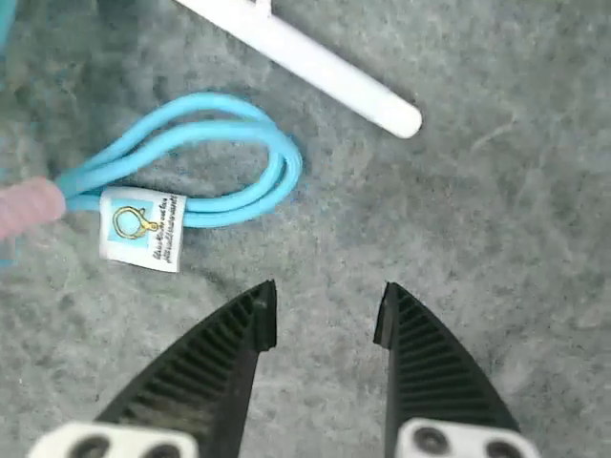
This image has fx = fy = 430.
**Question:** The spot at pixel 24,235 from the spot at pixel 579,285, distance, in millimeters? A rough figure will do. Answer in a sentence.
**Answer:** A string stretched from the spot at pixel 24,235 to the spot at pixel 579,285 would measure 224 mm.

**Question:** the depth at the spot at pixel 35,120, in millimeters? A rough figure will do. Answer in a sentence.
**Answer:** From where the picture was taken, the spot at pixel 35,120 is about 160 mm away.

**Question:** I need to know if the spot at pixel 552,171 is closer than 300 mm to the camera.
**Answer:** Yep

**Question:** is the spot at pixel 24,235 closer than 300 mm to the camera
**Answer:** Yep

